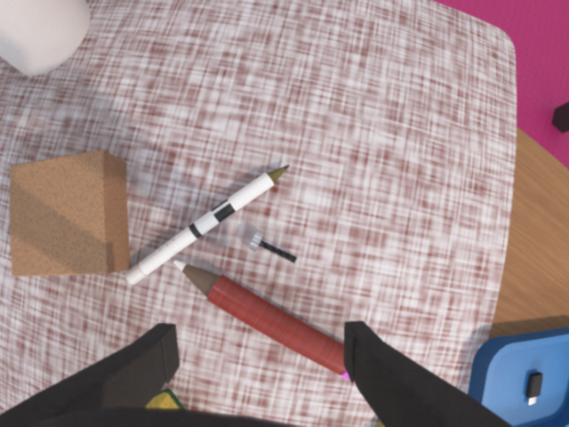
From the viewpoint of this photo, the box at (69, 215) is 17.7 cm away.
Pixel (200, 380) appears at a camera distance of 20.7 cm.
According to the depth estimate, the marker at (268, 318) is 19.5 cm from the camera.
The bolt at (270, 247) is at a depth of 20.8 cm.
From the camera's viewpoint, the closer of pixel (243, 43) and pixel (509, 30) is pixel (243, 43).
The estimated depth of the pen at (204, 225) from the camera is 20.7 cm.
